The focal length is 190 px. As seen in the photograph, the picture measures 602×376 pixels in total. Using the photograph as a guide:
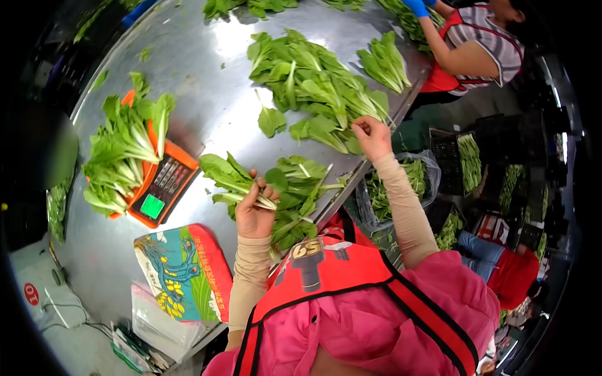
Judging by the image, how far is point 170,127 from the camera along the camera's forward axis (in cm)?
44.7

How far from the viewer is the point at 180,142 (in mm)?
458

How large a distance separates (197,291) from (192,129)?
1.556 ft

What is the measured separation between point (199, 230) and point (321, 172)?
1.153 ft

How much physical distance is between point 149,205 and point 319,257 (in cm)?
43.2

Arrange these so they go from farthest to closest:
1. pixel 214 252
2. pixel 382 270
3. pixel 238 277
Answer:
pixel 214 252 → pixel 238 277 → pixel 382 270

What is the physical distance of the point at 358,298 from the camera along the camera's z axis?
0.20 metres

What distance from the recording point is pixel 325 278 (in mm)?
235

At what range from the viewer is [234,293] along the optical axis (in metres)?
0.32

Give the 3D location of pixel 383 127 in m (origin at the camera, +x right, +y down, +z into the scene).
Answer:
(0.184, -0.116, 0.350)

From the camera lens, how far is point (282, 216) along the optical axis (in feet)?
1.48

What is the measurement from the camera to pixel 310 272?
0.835 ft

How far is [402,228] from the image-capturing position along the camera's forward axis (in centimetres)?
34.6

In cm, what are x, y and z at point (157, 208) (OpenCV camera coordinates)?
(-35.5, 6.2, 41.3)

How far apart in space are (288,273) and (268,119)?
0.36 metres

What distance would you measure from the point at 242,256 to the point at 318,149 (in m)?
0.32

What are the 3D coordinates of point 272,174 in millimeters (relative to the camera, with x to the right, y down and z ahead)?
(-51, -25, 478)

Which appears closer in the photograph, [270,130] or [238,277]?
[238,277]

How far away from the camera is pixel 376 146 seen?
35.4cm

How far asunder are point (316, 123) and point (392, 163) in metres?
0.21

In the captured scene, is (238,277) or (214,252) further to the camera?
(214,252)

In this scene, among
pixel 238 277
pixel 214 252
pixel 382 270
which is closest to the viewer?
pixel 382 270
